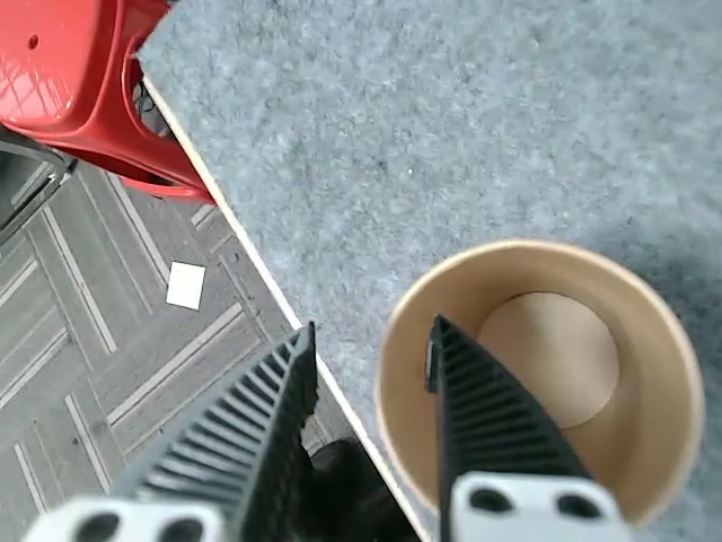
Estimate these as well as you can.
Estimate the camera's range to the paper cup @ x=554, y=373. 179 mm
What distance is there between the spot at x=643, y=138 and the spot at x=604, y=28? 41 mm
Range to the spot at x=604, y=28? 180 mm
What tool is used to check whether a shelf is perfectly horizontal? A spirit level
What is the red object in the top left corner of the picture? A red plastic stool
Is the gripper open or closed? Open
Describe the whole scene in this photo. A gripper with ridged black fingers is reaching over the edge of a table with a mottled grey surface, where a tan cup stands with its open top facing up. Beyond the edge, a red plastic stool and a small white square can be seen on or above a grey floor with a pattern of angled strips.
